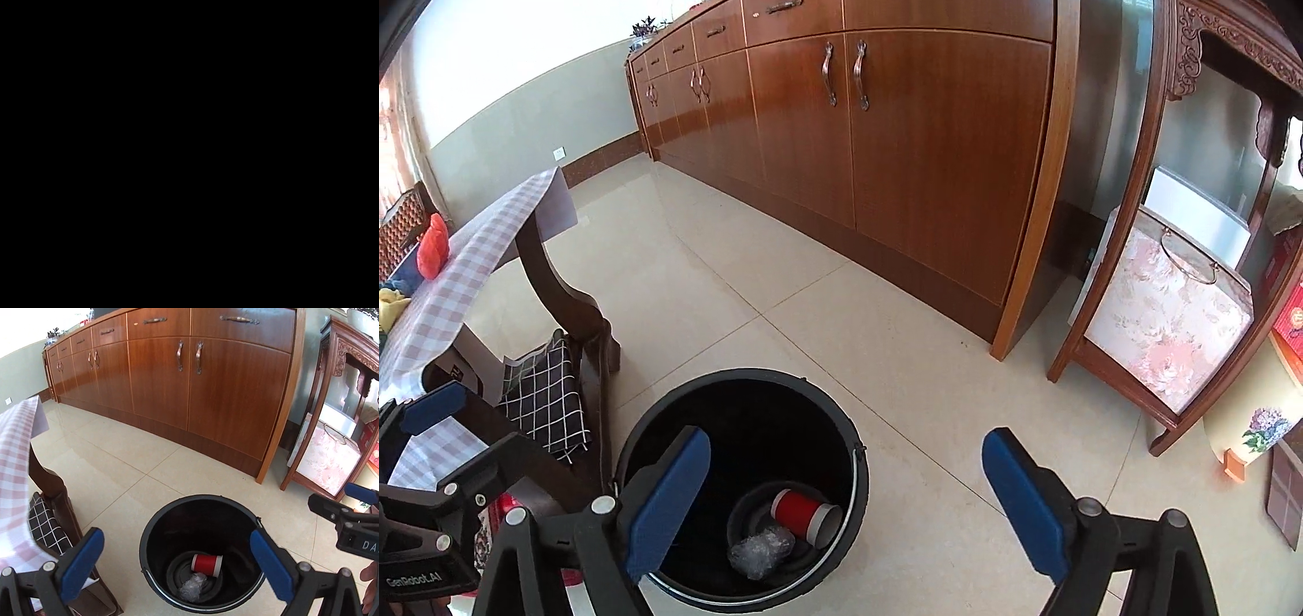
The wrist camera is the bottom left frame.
Distance from the pale tiled floor at x=135, y=467 to the long wooden sideboard at x=209, y=384? Reply in plain English.
Answer:
Estimated: 496 mm.
How far does the black bucket at x=152, y=543 sit from the black checked cushion at x=45, y=524? Reply in plain English.
Answer:
My estimate is 377 mm.
Can you tell how far the spot at pixel x=210, y=442 is from the camera? Reply in plain English.
Answer:
About 819 mm from the camera.
the long wooden sideboard at x=209, y=384 further than 1500 mm from cam
Answer:
no
What distance separates the spot at pixel x=92, y=598 from the camera? Reply in plain English.
Answer:
Looks like 209 mm.
